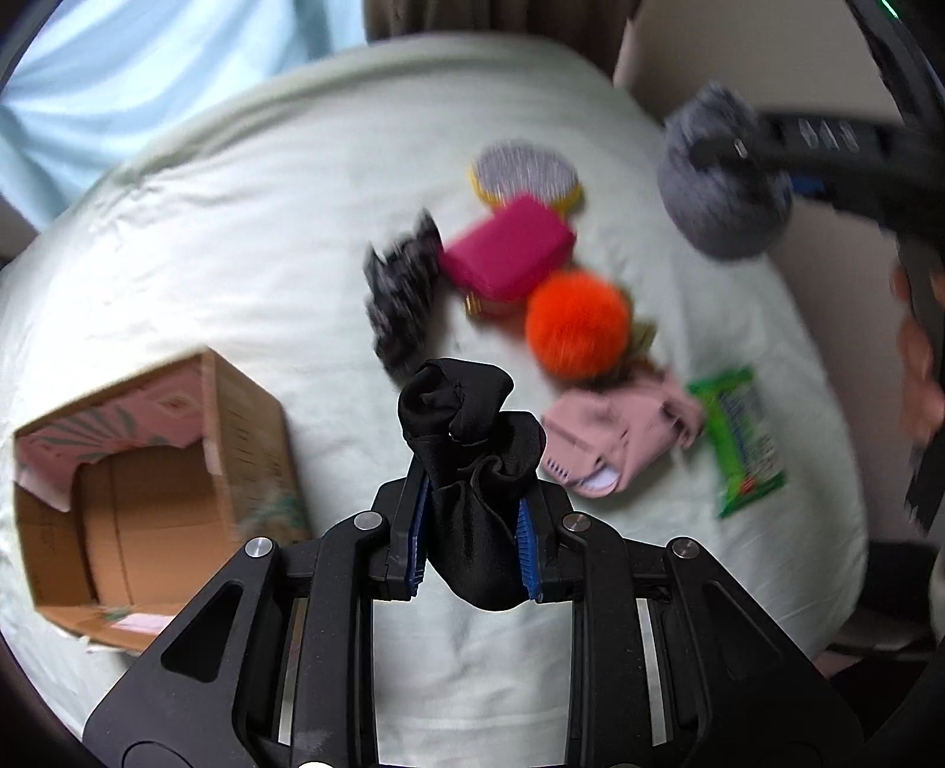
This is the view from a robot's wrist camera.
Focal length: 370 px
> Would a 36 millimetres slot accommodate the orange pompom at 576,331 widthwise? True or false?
false
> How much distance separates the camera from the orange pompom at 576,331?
approximately 216 millimetres
